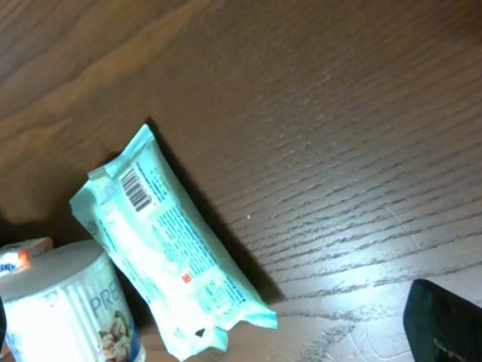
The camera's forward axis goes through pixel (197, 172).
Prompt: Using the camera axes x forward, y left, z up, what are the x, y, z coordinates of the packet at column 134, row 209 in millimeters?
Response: (234, 37, -21)

